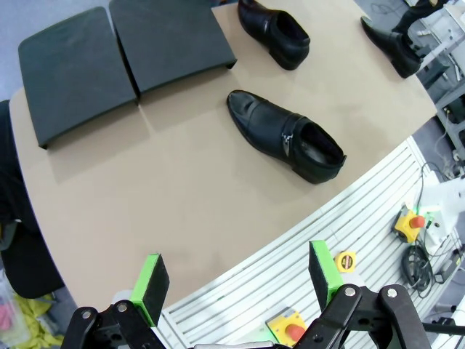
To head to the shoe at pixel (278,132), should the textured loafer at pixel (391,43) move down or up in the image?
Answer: Down.
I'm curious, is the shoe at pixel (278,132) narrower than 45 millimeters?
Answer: No.
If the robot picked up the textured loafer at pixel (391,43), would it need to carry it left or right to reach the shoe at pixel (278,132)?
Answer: Left.
